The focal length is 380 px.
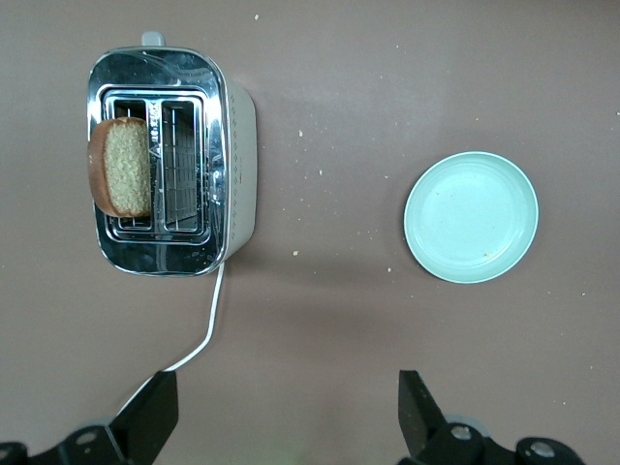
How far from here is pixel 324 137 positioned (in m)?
0.565

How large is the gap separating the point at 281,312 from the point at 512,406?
1.387ft

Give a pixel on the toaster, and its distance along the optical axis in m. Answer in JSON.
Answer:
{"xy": [232, 144], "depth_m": 0.415}

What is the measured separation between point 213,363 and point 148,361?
11.3 cm

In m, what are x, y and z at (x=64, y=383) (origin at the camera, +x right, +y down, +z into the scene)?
(-0.439, 0.259, 0.656)

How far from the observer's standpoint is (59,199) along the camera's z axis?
1.962 feet

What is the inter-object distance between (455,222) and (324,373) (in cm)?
32.8

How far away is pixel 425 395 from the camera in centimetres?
12.6

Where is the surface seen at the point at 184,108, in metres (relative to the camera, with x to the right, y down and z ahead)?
(-0.139, -0.138, 0.403)

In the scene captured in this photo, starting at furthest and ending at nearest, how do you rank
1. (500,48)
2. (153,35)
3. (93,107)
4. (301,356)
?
(301,356)
(500,48)
(153,35)
(93,107)

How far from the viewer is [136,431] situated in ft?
0.381

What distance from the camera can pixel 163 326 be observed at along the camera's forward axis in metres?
0.629

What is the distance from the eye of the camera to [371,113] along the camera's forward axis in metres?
0.556

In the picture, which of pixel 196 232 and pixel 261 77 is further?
pixel 261 77

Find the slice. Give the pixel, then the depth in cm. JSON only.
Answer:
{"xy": [122, 167], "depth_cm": 38.4}

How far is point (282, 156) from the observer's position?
22.53 inches

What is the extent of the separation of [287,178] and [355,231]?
13.3 cm

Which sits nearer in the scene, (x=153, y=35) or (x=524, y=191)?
(x=153, y=35)

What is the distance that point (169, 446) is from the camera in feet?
2.201
